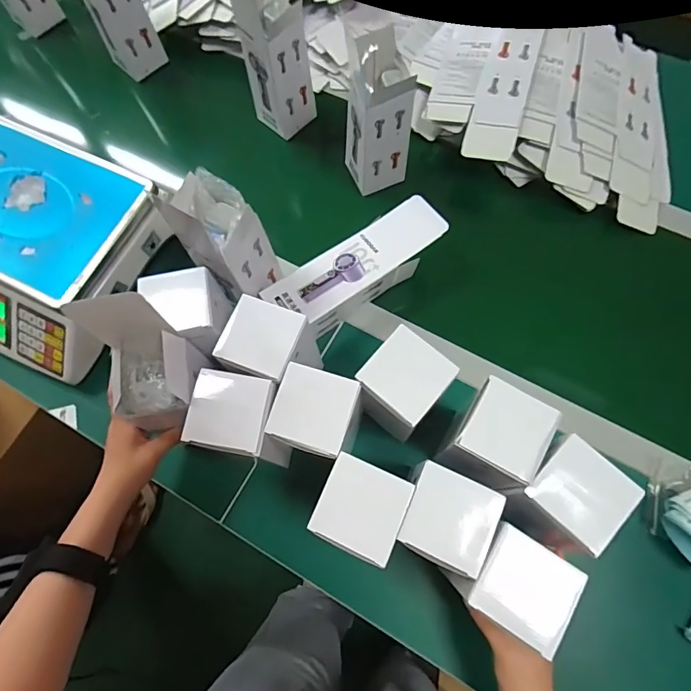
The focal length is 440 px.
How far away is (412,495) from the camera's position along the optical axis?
376 mm

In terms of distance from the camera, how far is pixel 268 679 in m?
0.493

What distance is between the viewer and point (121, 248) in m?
0.538

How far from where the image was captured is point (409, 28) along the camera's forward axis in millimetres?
710

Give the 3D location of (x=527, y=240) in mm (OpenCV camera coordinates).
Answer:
(291, -168, 703)

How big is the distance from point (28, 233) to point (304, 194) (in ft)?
1.818

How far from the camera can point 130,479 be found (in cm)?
43.9

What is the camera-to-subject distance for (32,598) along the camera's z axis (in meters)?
0.353

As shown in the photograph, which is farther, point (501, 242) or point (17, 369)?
point (501, 242)

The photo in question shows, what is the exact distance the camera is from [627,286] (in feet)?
2.137

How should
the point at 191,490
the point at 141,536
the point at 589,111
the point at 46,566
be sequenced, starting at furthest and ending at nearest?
the point at 141,536 > the point at 589,111 > the point at 191,490 > the point at 46,566

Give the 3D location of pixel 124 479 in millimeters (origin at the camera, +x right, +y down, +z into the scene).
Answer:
(-219, 133, 436)

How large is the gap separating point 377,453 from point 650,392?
0.418m

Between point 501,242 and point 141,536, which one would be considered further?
point 141,536

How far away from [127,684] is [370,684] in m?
0.494

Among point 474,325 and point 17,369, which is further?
point 474,325

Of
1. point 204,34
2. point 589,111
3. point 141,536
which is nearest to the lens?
point 589,111

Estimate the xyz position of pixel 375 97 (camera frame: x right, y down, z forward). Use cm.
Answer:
(3.5, -29.1, 51.6)

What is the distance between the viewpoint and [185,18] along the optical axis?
29.11 inches

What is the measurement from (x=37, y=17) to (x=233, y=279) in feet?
2.399

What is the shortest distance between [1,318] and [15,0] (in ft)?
1.971

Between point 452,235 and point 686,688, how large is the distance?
636mm

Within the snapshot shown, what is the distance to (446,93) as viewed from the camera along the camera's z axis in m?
0.661
